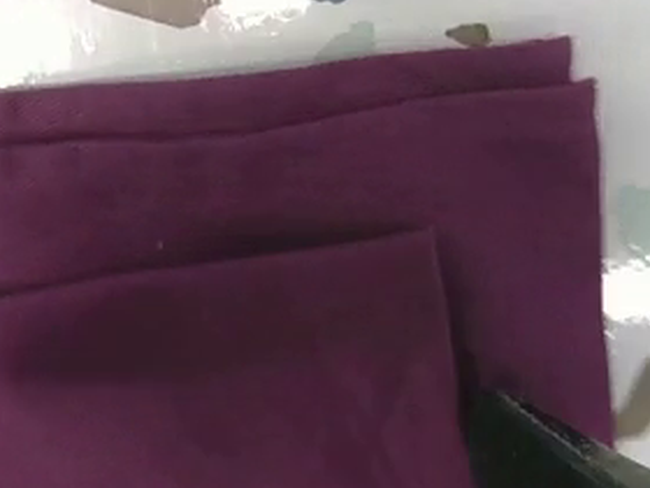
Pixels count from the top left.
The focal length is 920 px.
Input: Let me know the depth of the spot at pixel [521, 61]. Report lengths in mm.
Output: 141 mm.
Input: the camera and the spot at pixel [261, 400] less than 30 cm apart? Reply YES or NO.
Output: YES.
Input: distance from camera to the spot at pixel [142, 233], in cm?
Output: 15 cm.
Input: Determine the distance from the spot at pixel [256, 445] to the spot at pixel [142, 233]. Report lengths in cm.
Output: 4 cm.
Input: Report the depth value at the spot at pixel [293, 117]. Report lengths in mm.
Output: 145 mm.
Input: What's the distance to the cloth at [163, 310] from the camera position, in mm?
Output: 152 mm.
